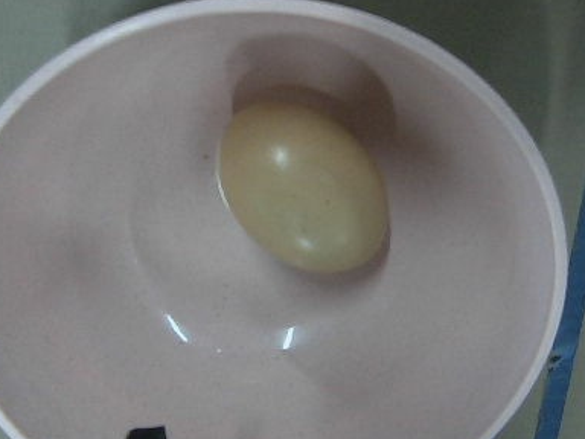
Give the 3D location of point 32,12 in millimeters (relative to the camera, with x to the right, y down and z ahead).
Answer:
(-76, -61, 209)

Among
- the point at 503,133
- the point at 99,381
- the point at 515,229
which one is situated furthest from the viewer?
the point at 99,381

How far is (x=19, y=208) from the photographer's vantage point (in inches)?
7.27

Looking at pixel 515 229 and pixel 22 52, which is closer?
pixel 515 229

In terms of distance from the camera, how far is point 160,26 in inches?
5.68

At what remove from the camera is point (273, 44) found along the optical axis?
0.618 feet

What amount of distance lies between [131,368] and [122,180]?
2.27 inches

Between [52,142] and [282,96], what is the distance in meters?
0.068

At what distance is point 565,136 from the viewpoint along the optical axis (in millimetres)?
231

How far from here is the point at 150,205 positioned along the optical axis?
0.746 ft

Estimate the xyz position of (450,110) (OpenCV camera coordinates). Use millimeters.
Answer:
(40, -27, 175)

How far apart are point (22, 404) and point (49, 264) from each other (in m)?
0.039

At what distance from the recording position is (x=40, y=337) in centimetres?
19.8

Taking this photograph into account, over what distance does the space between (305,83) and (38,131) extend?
0.077 metres

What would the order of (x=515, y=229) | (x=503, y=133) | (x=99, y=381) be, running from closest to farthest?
1. (x=503, y=133)
2. (x=515, y=229)
3. (x=99, y=381)

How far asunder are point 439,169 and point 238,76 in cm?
6.5

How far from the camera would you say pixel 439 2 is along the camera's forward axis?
8.30 inches

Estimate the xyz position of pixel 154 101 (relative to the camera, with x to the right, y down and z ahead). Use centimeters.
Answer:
(-4.0, -3.4, 20.6)

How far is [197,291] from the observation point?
24.0 centimetres

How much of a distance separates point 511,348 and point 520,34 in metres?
0.097

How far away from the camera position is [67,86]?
15.8 centimetres

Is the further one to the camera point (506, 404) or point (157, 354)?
point (157, 354)

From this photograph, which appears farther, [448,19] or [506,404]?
[448,19]
